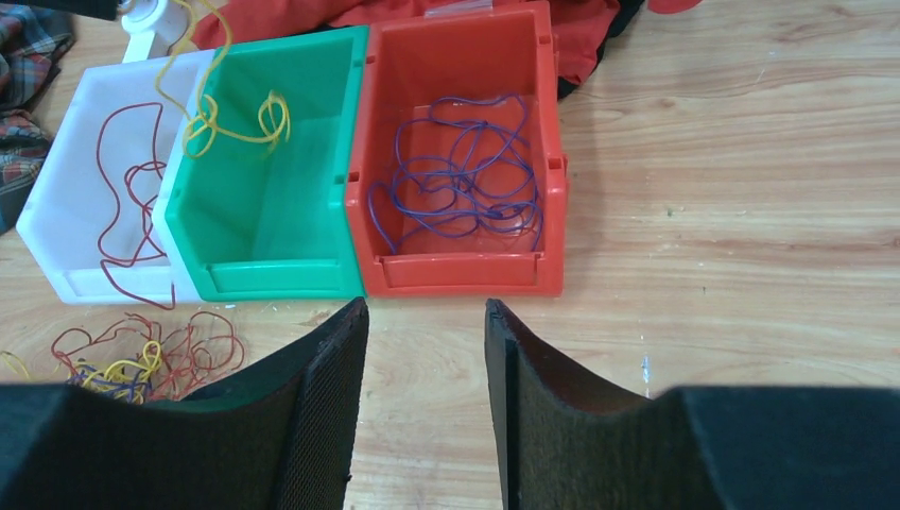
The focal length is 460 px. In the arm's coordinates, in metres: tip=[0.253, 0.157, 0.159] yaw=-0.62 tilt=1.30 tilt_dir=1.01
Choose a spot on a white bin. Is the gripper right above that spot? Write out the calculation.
White bin: at (67, 217)
Spot straight below the gripper: (489, 382)
Gap right in the picture ≈ -0.298 m
Gap up in the picture ≈ 0.116 m
Picture right, in the arm's axes = (cos(yaw), sin(yaw)) = (cos(-0.62), sin(-0.62)) = (0.814, -0.581)
Picture up, in the arm's axes = (-sin(yaw), cos(yaw)) = (0.581, 0.814)
Move = gap right × picture right + gap up × picture up = -0.298 × (0.814, -0.581) + 0.116 × (0.581, 0.814) = (-0.175, 0.268) m
Goal = tip + move = (0.253, 0.157) + (-0.175, 0.268) = (0.078, 0.425) m
Distance to move = √((-0.175)² + 0.268²) = 0.320 m
Lined up (within 0.02 m)? 0.320 ≥ 0.02, so no
